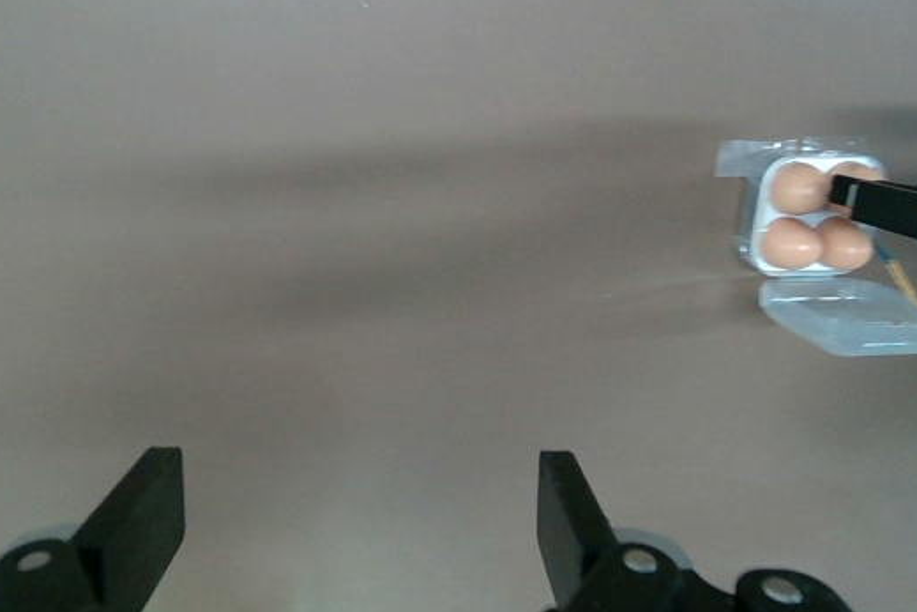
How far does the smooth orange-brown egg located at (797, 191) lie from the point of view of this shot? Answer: The camera is 519 millimeters from the smooth orange-brown egg located at (797, 191).
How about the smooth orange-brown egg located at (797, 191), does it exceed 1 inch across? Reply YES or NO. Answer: YES.
